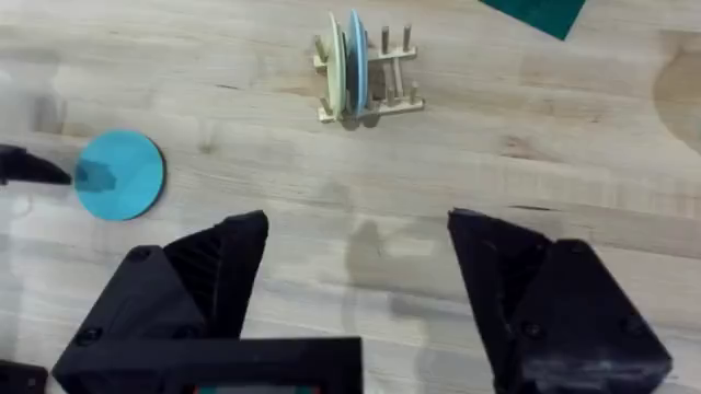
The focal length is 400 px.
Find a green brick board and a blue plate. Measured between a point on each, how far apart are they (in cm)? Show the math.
Green brick board: pixel (549, 15), depth ≈ 49.8 cm
Blue plate: pixel (121, 169), depth ≈ 50.8 cm
Difference across the image ≈ 57.1 cm
Depth difference = 50.8 - 49.8 = 1.0 cm
Distance = √(difference across the image² + depth difference²) = √(57.1² + 1.0²) = 57.1 cm
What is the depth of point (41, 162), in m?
0.407
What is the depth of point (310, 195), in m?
0.494
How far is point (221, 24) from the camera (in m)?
0.525
